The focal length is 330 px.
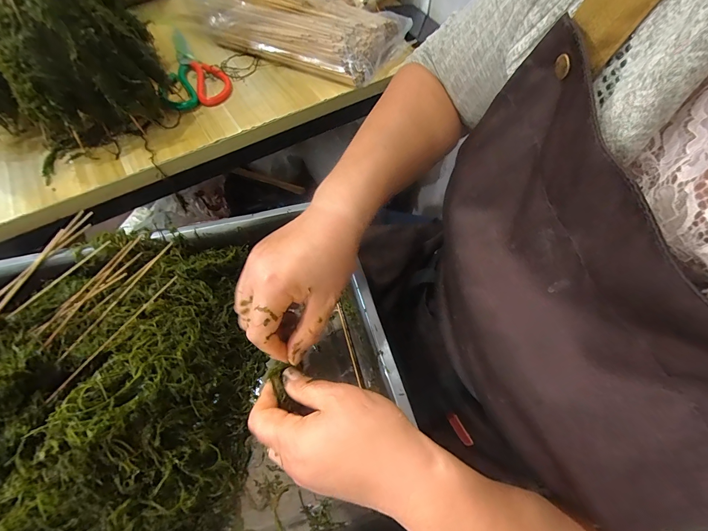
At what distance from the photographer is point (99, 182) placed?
0.446 meters

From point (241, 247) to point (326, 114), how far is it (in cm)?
28.2

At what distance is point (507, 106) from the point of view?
21.8 centimetres

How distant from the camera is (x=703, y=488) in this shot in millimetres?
122

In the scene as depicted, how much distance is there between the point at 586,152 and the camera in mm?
150

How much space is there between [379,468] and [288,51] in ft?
2.070

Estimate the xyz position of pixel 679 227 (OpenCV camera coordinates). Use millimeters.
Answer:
(133, -16, 135)

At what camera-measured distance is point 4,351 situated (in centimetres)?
31.2

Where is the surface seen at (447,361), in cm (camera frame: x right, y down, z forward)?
(10.0, 10.3, 35.3)

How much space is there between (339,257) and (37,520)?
0.315 meters

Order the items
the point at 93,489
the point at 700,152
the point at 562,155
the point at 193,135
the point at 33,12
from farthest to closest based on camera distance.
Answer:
1. the point at 193,135
2. the point at 33,12
3. the point at 93,489
4. the point at 562,155
5. the point at 700,152

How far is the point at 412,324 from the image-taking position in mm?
410

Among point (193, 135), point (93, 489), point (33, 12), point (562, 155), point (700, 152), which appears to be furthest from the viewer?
point (193, 135)

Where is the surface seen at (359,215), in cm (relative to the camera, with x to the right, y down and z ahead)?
(0.4, -4.2, 27.7)

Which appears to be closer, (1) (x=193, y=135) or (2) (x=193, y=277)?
(2) (x=193, y=277)

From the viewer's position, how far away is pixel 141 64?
0.427m

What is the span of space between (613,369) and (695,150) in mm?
104

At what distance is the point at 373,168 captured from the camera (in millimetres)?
289

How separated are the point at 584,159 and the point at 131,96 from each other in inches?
20.44

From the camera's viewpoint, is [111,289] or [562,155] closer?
[562,155]

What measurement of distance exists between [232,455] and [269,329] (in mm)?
191

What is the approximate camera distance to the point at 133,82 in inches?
16.67

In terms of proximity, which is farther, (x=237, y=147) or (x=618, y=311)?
(x=237, y=147)
